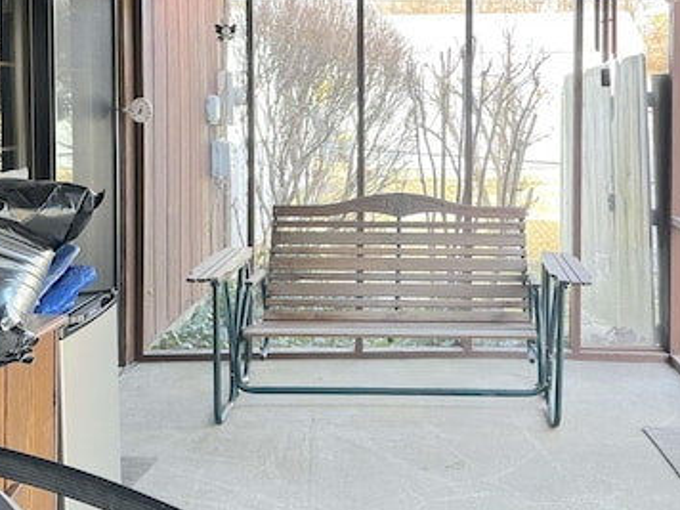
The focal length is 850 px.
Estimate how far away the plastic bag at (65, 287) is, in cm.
208.6
